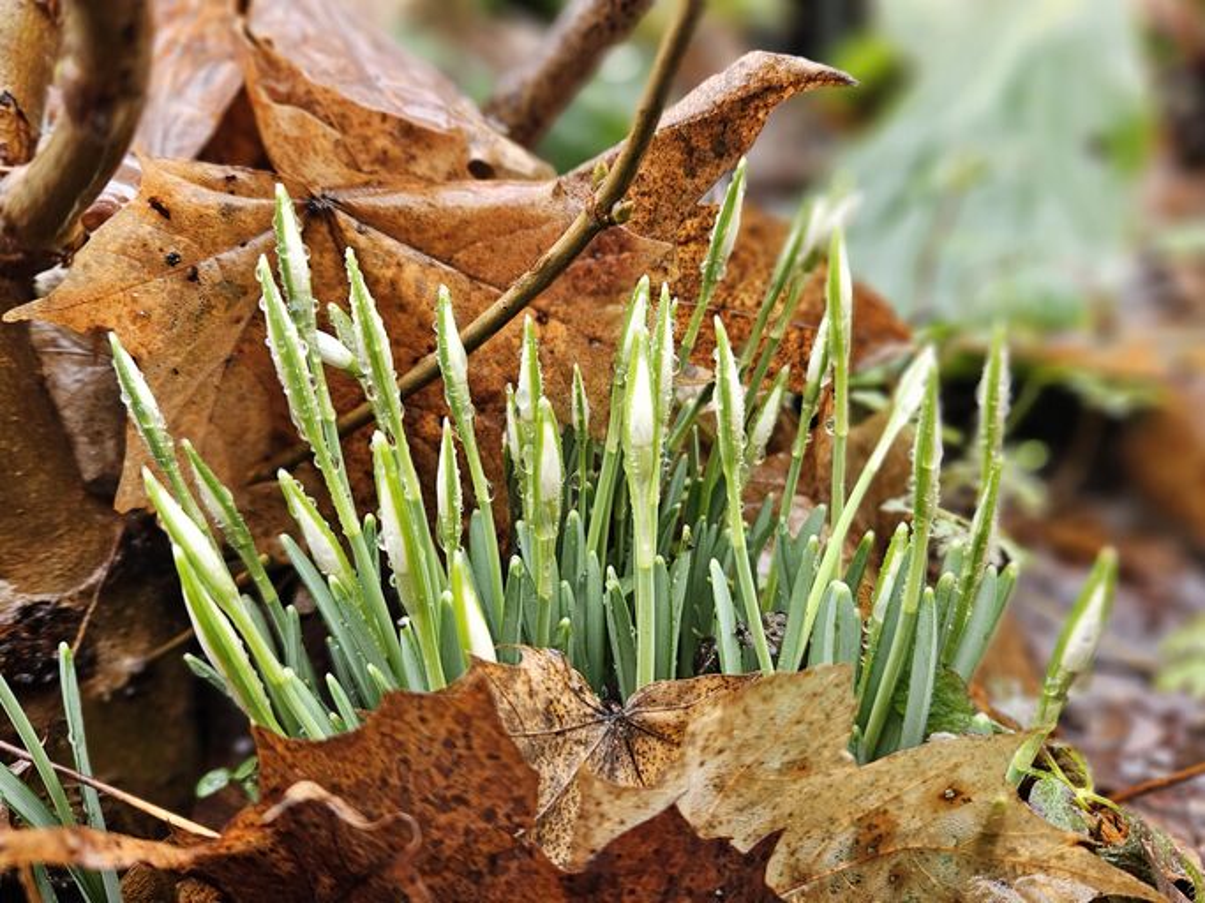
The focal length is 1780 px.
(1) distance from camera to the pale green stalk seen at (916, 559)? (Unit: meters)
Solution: 0.322 m.
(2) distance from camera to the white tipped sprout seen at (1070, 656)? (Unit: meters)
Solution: 0.318 m.
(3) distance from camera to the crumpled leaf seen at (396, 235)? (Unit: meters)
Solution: 0.383 m.
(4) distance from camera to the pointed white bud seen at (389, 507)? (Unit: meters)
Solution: 0.312 m.
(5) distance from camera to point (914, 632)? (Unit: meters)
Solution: 0.334 m.
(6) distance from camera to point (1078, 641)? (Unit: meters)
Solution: 0.315 m.
